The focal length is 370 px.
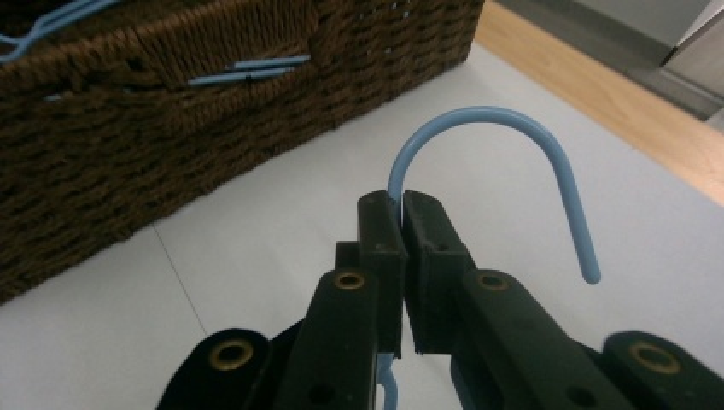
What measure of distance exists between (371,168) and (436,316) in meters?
0.180

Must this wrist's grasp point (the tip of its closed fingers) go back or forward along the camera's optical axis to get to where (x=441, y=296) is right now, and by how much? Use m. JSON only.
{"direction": "back", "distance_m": 0.035}

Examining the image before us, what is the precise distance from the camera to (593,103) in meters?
0.316

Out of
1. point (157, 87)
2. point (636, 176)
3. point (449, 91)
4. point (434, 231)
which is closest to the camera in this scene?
point (434, 231)

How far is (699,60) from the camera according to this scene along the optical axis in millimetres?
1339

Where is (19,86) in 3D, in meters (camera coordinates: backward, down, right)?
(-0.132, -0.042, -0.122)

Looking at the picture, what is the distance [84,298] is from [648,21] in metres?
1.722

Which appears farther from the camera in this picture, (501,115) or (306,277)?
(306,277)

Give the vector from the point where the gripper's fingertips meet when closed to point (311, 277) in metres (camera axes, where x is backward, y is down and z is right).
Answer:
(-0.096, 0.035, -0.037)

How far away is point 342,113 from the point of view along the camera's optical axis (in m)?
0.260

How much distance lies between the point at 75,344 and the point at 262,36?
181mm

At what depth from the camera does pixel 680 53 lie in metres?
1.356

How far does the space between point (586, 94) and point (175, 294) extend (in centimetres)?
35.2

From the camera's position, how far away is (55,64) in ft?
0.439

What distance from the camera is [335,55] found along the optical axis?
0.730ft

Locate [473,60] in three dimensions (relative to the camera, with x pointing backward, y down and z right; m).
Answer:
(-0.312, -0.121, 0.095)

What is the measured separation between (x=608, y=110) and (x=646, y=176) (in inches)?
3.47

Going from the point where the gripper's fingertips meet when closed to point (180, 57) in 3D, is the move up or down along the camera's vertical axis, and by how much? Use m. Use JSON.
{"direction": "up", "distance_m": 0.070}

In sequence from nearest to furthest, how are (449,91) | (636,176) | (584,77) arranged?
(636,176)
(449,91)
(584,77)

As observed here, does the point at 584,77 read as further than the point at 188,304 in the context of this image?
Yes

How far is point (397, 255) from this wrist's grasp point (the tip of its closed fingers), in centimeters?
3.5

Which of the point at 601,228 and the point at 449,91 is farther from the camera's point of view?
the point at 449,91

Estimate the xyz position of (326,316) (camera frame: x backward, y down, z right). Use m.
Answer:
(-0.061, 0.019, -0.006)

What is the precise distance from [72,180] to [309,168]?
128mm

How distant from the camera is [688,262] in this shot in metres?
0.216

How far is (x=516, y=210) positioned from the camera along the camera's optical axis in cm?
23.3

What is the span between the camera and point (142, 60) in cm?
15.0
